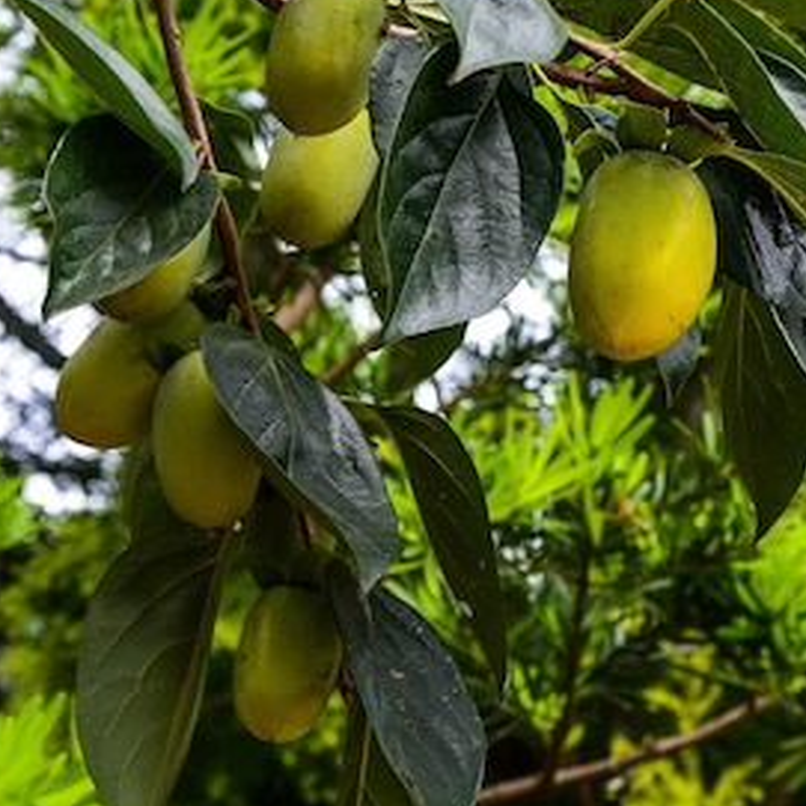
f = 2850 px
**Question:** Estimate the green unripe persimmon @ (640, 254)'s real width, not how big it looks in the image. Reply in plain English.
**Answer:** For the green unripe persimmon @ (640, 254), the width is 3.8 centimeters.

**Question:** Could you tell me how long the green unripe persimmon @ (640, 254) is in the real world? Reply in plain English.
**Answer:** The estimate for the length of the green unripe persimmon @ (640, 254) is 5.5 centimeters.

